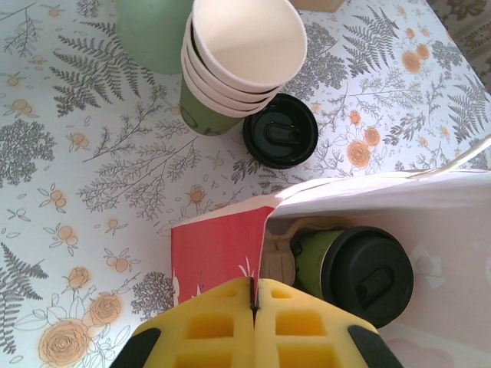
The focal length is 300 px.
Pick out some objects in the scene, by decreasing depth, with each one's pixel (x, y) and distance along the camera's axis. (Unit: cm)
- black plastic cup lid: [283, 135], 36.8 cm
- light green container: [151, 32], 28.2 cm
- black plastic cup lid: [366, 273], 24.5 cm
- stacked paper cup: [237, 55], 20.6 cm

